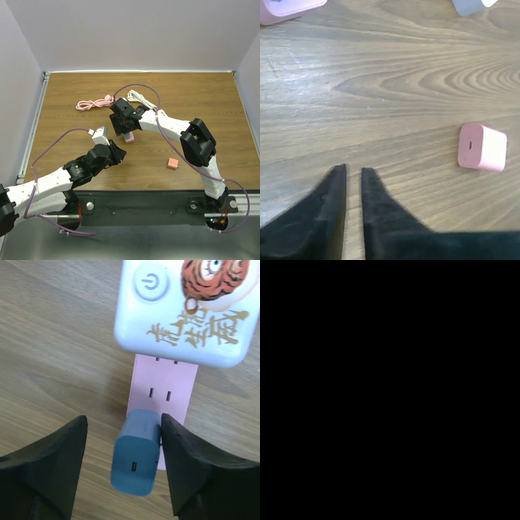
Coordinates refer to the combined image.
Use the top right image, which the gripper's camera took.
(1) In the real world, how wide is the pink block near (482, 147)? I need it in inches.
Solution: 1.9 inches
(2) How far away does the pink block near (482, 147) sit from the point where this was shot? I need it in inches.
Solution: 12.8 inches
